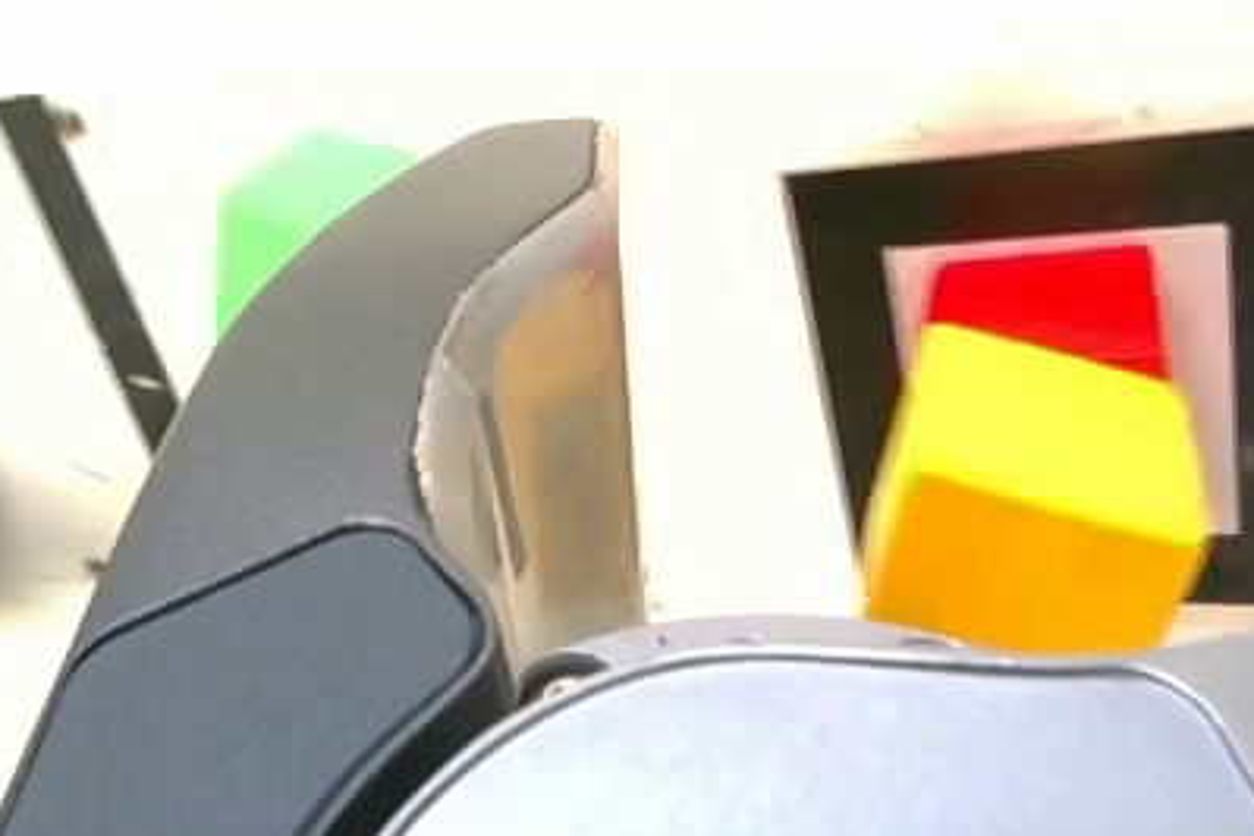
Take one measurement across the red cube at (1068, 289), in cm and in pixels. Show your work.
Actual size ≈ 4.2 cm
Edge pixels: (938, 261), (1159, 310)
Size in the image = √((1159 - 938)² + (310 - 261)²) = 226 px
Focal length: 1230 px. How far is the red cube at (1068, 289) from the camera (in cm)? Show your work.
Distance = focal length · actual size / size in the image = 1230 · 4.2 / 226 = 22.9 cm
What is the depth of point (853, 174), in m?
0.237
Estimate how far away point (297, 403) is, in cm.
8.2
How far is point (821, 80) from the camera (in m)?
0.230
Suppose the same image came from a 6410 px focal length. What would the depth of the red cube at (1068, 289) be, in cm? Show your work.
Distance = focal length · actual size / size in the image = 6410 · 4.2 / 226 = 119.1 cm
